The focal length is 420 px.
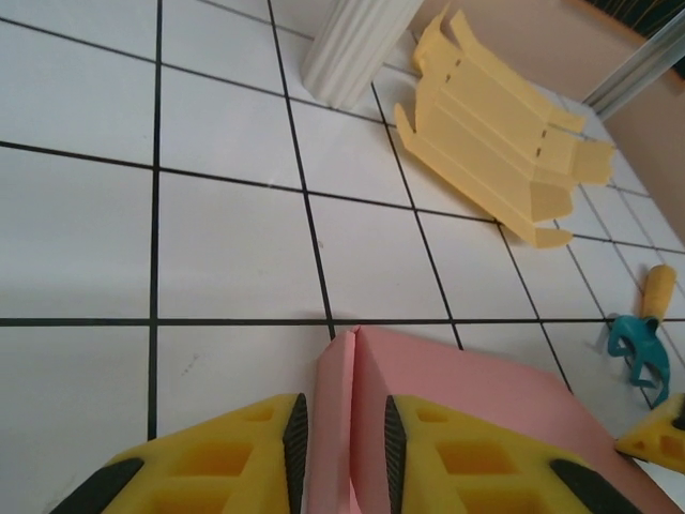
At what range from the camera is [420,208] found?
0.358 metres

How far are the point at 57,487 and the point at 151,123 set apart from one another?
0.208 m

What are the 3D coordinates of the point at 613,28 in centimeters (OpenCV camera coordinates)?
(42.1, -35.5, 64.5)

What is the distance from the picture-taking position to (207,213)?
25.6cm

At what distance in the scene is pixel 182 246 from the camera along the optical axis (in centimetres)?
23.8

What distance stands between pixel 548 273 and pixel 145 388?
355mm

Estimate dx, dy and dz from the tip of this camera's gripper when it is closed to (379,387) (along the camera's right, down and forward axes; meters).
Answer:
(0.016, 0.024, 0.100)

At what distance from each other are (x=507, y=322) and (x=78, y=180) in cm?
30.9

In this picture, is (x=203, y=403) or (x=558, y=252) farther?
(x=558, y=252)

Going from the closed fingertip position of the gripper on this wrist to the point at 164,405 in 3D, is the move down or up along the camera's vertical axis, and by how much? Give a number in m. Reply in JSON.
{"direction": "down", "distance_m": 0.033}

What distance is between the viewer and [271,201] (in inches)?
11.23

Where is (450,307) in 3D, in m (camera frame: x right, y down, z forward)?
(0.081, 0.036, 0.312)

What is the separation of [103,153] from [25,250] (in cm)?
7.4

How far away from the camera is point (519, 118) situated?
0.538 m

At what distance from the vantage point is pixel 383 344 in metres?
0.232

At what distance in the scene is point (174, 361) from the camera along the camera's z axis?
205 mm

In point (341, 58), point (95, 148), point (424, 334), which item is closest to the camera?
point (95, 148)

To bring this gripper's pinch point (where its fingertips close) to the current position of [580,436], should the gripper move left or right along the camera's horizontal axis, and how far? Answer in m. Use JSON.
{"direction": "right", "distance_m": 0.132}

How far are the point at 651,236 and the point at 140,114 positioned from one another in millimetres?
619

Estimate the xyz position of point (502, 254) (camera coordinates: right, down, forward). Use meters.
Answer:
(0.145, -0.005, 0.379)

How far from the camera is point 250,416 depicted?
7.9 centimetres

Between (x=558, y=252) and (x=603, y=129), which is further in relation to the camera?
(x=603, y=129)

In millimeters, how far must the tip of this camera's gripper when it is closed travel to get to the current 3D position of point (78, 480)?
137

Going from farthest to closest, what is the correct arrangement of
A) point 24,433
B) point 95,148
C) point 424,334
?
point 424,334 > point 95,148 > point 24,433

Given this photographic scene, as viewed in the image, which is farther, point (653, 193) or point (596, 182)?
point (653, 193)

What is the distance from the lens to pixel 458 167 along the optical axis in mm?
390

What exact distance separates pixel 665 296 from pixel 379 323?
14.28 inches
